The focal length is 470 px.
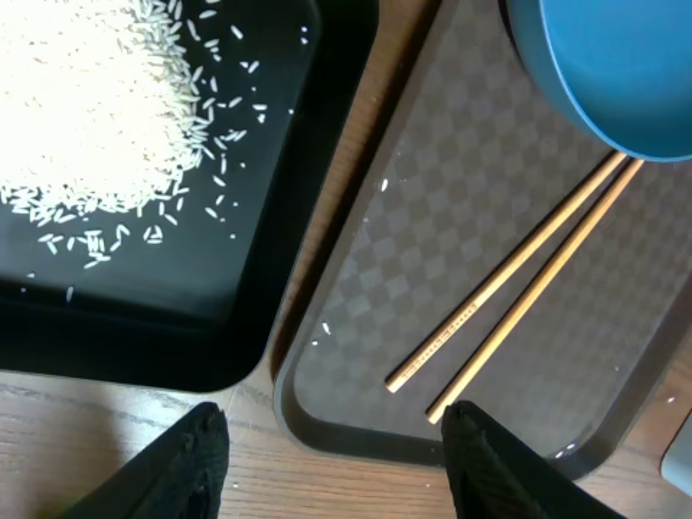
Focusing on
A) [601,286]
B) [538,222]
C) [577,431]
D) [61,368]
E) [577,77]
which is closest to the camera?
[61,368]

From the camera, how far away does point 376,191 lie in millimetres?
245

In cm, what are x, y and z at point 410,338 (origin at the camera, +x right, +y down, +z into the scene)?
(3.8, 4.7, 28.4)

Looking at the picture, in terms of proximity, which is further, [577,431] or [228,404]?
[577,431]

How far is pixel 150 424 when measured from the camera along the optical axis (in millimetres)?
245

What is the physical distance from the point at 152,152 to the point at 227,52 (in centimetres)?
5.3

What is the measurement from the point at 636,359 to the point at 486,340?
0.153m

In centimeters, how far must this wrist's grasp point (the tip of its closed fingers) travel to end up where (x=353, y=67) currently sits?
14.6

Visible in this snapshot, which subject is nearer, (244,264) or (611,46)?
(244,264)

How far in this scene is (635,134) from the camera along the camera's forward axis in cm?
24.8

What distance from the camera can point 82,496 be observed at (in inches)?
9.62

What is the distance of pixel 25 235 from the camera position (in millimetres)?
193

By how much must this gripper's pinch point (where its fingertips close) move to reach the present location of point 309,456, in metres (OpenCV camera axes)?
(-0.019, 0.089, 0.195)

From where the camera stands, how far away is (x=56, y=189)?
0.191 metres

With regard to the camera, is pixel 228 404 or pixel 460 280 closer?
pixel 228 404

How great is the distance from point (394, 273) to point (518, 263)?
0.081 m

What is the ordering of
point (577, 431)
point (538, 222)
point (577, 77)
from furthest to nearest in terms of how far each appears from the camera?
point (577, 431), point (538, 222), point (577, 77)

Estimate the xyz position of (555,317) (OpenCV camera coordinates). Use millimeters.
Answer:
(143, 40, 324)

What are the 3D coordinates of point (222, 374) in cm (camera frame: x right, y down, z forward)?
(-5.6, 5.2, 21.2)

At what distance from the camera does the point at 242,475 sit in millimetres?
277

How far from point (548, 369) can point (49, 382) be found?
312 mm

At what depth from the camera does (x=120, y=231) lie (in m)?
0.206

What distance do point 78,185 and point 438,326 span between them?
0.208 meters

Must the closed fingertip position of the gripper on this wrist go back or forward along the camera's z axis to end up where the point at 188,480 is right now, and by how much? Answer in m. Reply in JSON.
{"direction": "back", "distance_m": 0.023}

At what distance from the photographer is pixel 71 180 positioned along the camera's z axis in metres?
0.192

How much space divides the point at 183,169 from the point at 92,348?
88 millimetres

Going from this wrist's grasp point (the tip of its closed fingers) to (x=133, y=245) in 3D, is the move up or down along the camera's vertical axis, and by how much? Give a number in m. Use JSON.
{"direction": "up", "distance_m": 0.040}
